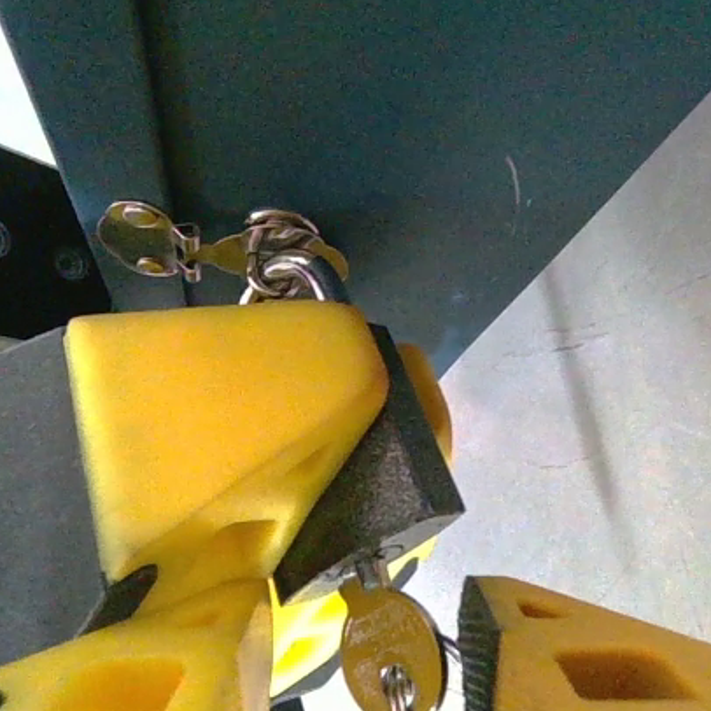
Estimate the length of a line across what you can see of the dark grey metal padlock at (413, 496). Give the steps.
Real size ≈ 1.5 cm
Edge pixels: (340, 468), (459, 515)
Apparent size = √((459 - 340)² + (515 - 468)²) = 128 px
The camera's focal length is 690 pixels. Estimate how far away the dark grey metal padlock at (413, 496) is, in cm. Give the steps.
Distance = focal length · real size / apparent size = 690 · 1.5 / 128 = 8.1 cm
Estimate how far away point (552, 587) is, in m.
0.150
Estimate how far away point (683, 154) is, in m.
0.137
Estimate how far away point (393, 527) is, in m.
0.081
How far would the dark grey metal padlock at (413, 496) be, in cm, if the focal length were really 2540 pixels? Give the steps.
Distance = focal length · real size / apparent size = 2540 · 1.5 / 128 = 29.8 cm
